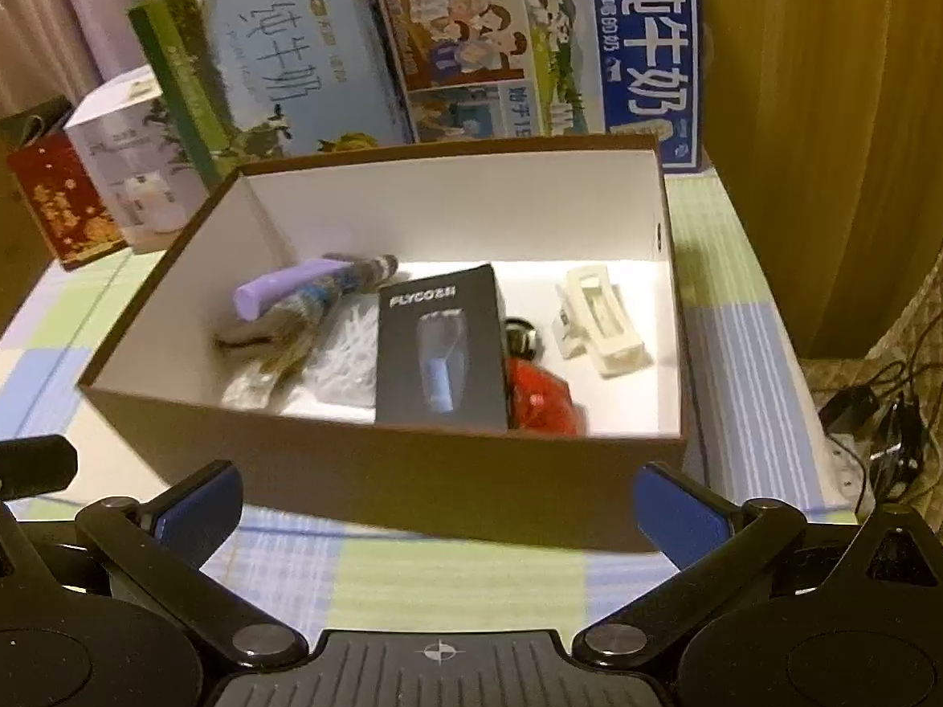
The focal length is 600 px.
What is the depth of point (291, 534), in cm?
36.0
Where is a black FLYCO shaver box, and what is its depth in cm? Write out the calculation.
Pixel: (442, 366)
Opposite edges: (377, 347), (504, 347)
Apparent span = 504 - 377 = 127 px
Actual span: about 8.0 cm
Depth = focal length * actual span / apparent span = 600 * 8.0 / 127 = 37.8 cm
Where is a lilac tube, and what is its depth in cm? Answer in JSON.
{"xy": [255, 297], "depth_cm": 42.7}
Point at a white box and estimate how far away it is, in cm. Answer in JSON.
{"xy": [536, 210], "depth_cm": 44.9}
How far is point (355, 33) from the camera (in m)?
0.45
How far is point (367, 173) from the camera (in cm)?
45.7
